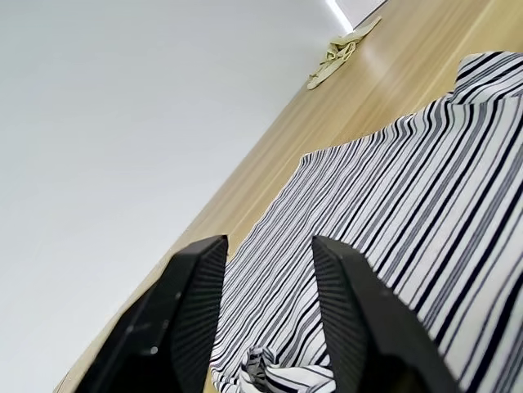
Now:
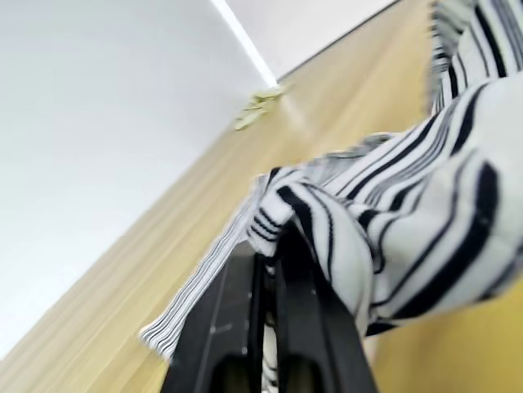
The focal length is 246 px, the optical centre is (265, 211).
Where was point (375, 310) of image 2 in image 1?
moved
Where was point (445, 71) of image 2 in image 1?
moved
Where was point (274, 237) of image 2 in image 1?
moved
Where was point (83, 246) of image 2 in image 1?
[172, 220]
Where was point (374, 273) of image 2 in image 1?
moved
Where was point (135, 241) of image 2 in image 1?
[213, 217]
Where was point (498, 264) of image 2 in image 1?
moved
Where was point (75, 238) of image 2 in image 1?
[165, 213]
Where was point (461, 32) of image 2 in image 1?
moved
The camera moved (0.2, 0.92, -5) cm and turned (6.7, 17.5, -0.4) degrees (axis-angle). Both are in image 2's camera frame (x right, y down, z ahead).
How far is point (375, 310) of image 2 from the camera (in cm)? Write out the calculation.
In image 1: it moved, so can't triangulate
Depth ≈ 6.9 cm
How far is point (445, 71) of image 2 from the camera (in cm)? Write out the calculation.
In image 1: it moved, so can't triangulate
Depth ≈ 10.7 cm
